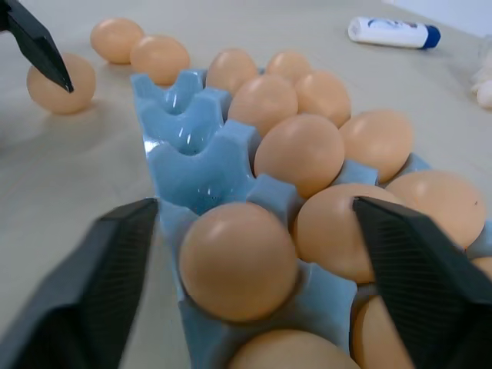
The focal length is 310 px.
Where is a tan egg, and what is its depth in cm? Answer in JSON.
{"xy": [300, 153], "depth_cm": 14.6}
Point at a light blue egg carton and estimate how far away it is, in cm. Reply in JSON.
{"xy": [190, 124], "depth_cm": 19.7}
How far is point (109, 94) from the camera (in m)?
0.25
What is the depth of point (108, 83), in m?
0.26
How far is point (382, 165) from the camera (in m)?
0.16
